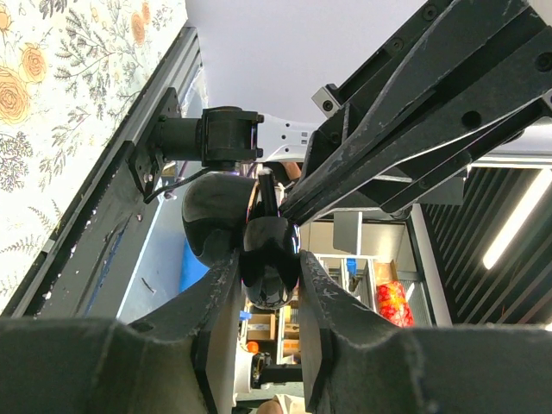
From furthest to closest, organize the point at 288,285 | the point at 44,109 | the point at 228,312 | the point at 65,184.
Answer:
the point at 65,184 > the point at 44,109 > the point at 288,285 > the point at 228,312

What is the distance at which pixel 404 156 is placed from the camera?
140 millimetres

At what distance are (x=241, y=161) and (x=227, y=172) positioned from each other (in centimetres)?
2.9

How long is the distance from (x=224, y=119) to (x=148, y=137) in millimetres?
105

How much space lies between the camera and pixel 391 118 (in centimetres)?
14.2

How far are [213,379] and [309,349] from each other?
0.026m

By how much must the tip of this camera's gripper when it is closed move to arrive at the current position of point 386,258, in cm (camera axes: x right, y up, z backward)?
(154.6, -69.5, -501.8)

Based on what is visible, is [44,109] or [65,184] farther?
[65,184]

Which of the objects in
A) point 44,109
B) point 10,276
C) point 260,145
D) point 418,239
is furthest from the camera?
point 418,239

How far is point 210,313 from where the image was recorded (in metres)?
0.083

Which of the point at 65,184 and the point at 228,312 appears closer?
the point at 228,312

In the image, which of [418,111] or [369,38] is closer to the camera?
[418,111]

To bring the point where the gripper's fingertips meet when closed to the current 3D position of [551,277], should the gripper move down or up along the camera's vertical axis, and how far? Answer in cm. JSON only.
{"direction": "down", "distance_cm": 51.8}

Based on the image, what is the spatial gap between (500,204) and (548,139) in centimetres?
318.0

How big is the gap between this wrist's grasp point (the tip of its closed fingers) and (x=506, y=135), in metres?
0.127

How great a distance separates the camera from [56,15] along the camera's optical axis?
32.0cm

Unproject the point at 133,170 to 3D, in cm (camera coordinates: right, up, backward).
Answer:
(-17.9, 4.6, -46.4)

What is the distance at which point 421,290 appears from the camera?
487.1 cm

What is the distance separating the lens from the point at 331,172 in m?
0.134

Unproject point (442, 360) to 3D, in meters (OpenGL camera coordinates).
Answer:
(0.014, -0.013, -0.032)

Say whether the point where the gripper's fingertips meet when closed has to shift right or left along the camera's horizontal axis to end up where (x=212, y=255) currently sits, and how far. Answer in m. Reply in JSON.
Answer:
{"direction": "left", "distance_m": 0.021}

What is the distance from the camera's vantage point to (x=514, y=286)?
3.301 meters

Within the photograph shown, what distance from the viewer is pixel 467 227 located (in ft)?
13.962

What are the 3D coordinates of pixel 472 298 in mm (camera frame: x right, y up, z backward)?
(2172, -1017, -4083)

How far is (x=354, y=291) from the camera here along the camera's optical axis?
14.758ft

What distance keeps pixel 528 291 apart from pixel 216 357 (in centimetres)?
370.2

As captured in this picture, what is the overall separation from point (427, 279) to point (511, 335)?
5212 mm
